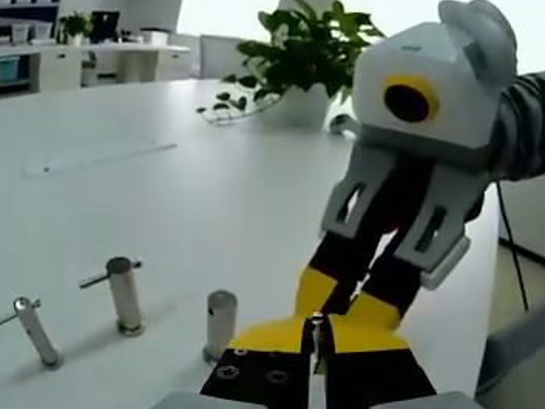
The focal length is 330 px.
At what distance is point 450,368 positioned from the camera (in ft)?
0.77

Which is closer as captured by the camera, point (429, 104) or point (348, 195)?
point (429, 104)

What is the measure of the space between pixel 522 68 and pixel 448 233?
8.048ft

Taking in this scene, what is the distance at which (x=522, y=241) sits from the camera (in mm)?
1804

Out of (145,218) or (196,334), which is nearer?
(196,334)

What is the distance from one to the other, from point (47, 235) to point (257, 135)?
1.715 ft

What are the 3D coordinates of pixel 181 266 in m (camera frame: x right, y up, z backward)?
(-0.091, -0.062, -0.313)

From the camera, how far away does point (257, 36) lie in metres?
3.14

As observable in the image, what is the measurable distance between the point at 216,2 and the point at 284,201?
383.2 cm

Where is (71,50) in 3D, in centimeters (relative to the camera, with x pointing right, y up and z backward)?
(-171.5, 121.1, -212.5)

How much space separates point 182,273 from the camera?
304mm

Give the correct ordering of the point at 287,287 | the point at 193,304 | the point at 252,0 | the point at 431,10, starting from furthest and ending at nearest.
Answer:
the point at 252,0 → the point at 431,10 → the point at 287,287 → the point at 193,304

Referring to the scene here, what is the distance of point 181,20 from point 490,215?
445.0cm

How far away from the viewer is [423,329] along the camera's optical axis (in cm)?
27.7

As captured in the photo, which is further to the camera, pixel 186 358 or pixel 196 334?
pixel 196 334

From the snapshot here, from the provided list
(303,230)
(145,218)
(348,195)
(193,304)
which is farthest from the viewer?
(303,230)

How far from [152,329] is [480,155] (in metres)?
0.26

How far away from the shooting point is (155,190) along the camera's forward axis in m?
0.43

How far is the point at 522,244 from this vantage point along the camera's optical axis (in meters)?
1.81

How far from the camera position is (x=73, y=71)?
2198 millimetres

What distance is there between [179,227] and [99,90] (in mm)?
793

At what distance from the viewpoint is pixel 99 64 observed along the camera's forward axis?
3.66 m

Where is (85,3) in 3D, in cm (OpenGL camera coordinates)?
(-299.8, 294.3, -373.0)
